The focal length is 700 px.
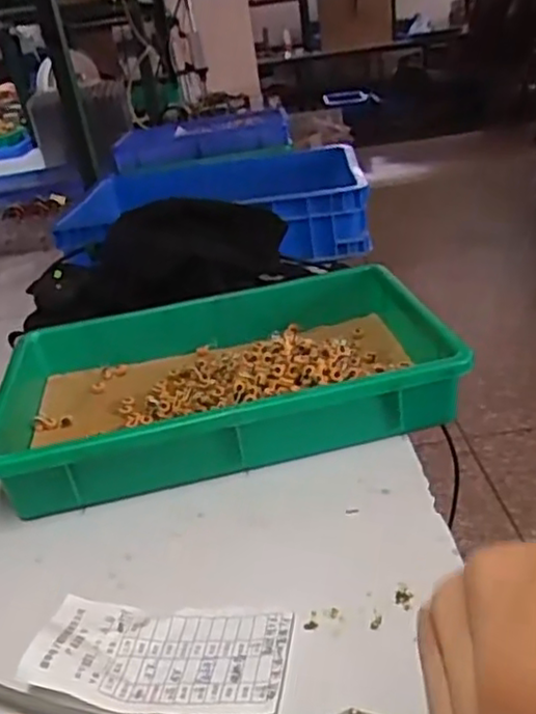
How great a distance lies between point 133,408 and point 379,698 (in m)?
0.36

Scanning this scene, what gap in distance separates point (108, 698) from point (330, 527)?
0.568 ft

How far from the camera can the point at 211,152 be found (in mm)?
1473

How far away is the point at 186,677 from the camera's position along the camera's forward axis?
0.37 m

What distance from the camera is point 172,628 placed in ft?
1.32

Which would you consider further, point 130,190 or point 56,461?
point 130,190

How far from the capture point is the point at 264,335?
29.37 inches

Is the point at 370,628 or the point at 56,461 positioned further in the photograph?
the point at 56,461

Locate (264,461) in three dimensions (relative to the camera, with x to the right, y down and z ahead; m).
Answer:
(-0.003, 0.079, 0.533)

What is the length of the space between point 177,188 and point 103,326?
0.73 m

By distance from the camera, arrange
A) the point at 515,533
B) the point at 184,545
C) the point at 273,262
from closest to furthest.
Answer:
1. the point at 184,545
2. the point at 273,262
3. the point at 515,533

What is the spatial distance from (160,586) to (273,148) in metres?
1.21

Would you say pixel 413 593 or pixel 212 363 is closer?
pixel 413 593

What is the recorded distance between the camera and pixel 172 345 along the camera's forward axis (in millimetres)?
737

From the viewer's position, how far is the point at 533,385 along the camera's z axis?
199.5 cm

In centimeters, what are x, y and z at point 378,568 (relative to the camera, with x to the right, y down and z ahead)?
(6.6, 12.7, 41.6)

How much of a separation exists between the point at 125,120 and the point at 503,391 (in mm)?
1281

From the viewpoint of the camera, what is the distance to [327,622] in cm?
39.1

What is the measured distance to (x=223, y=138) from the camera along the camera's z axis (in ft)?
4.92

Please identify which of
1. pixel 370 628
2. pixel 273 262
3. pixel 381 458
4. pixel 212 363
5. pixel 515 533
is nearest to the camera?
pixel 370 628

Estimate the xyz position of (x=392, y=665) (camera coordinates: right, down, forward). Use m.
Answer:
(0.064, 0.159, 0.356)

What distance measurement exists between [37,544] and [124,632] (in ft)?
0.41

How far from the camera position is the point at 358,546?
44.1 cm
